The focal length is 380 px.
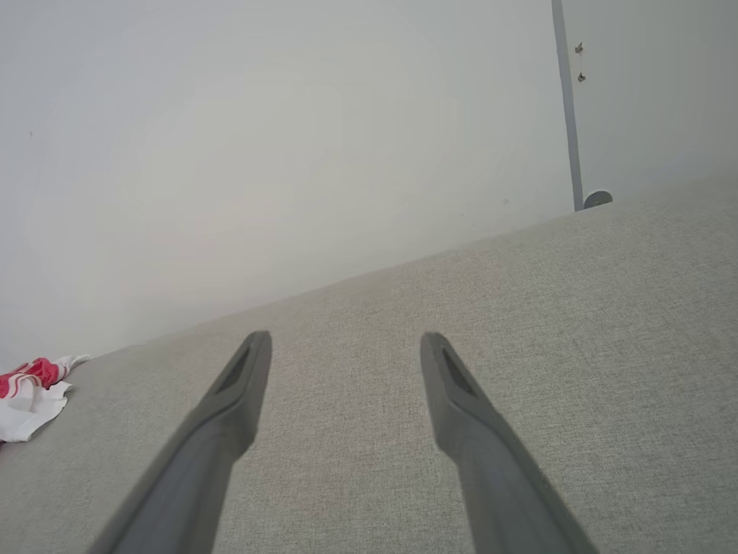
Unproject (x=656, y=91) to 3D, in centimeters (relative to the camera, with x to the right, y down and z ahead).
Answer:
(41.1, -26.5, 57.3)

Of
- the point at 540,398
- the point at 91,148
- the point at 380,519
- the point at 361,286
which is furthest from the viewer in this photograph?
the point at 91,148

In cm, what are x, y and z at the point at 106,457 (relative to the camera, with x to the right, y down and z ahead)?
(-24.1, 16.5, 31.6)

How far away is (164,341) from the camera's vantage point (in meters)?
0.530

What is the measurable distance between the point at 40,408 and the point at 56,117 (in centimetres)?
44.6

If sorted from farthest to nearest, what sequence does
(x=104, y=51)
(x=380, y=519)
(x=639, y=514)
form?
(x=104, y=51), (x=380, y=519), (x=639, y=514)

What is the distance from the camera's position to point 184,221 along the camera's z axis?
25.38 inches

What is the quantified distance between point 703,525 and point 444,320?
194mm

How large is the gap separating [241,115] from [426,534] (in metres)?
0.570

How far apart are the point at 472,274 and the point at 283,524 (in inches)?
10.27

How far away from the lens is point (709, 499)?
0.157 metres

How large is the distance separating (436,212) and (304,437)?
446 millimetres

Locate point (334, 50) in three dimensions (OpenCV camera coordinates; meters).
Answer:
(-0.047, -0.299, 0.519)

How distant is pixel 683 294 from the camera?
25.7 centimetres

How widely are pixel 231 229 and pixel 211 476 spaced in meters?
0.630

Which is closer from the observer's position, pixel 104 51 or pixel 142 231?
pixel 104 51

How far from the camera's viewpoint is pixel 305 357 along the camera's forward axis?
1.106 ft

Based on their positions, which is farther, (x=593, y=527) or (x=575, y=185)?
(x=575, y=185)

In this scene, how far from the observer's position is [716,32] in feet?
1.755

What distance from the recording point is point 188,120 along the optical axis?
566 millimetres

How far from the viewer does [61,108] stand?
22.22 inches

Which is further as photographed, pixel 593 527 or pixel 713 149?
pixel 713 149

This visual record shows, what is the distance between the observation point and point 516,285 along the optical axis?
1.070 ft
